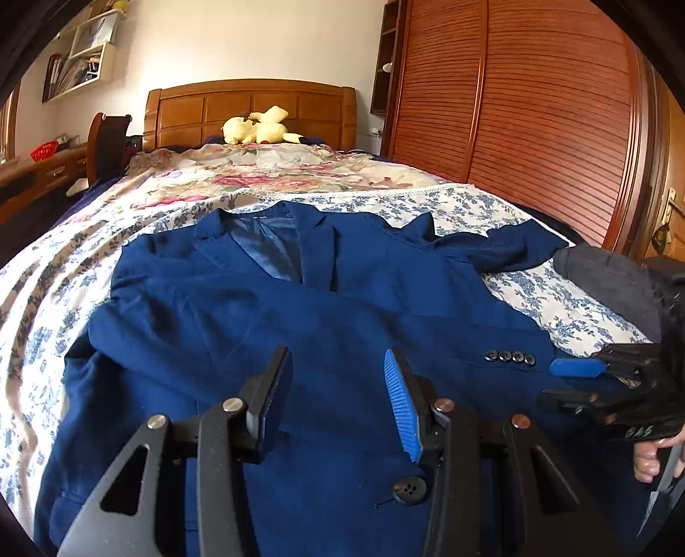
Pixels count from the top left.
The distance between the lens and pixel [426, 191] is 71.6 centimeters.
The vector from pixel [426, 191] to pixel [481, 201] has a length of 16.6 centimeters.
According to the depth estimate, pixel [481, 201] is 65.5 centimeters from the camera.
